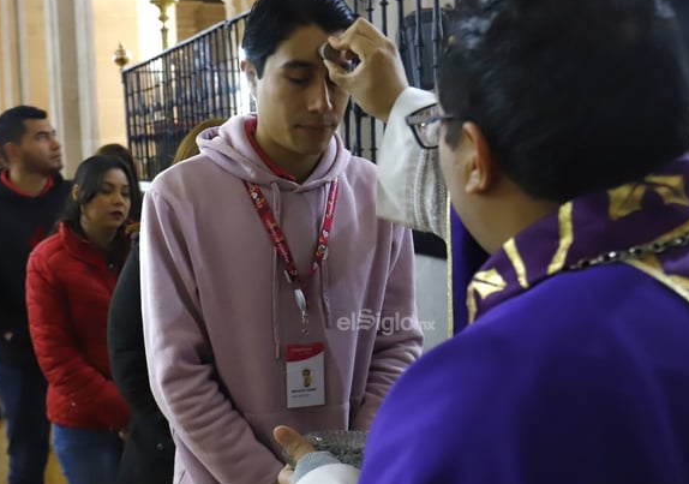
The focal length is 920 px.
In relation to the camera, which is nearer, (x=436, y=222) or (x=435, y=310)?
(x=436, y=222)

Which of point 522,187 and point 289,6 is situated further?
point 289,6

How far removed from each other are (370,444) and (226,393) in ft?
2.68

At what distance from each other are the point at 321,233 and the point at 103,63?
8837mm

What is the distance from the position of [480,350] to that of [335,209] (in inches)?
37.6

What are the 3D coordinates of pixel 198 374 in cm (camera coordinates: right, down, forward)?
(-25, 23, 157)

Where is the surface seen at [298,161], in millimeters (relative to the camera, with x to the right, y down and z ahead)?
(-86, -150, 1714)

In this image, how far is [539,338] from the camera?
755 mm

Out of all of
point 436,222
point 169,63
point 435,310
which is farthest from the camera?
point 169,63

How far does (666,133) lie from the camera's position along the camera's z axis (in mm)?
841

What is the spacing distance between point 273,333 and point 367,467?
79 centimetres

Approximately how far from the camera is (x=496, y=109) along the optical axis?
87 centimetres

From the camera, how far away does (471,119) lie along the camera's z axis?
90cm

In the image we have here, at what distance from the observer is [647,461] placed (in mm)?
739

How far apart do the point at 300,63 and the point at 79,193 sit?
162 cm

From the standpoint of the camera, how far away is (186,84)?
304 inches

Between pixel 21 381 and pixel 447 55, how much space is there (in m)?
3.07

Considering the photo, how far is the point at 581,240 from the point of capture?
826 millimetres

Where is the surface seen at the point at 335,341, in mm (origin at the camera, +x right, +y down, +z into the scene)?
(-17, 183, 1682)

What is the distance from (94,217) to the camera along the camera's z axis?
9.94 ft

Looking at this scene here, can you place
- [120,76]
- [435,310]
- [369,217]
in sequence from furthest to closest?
[120,76], [435,310], [369,217]

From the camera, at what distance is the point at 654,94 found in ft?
2.72
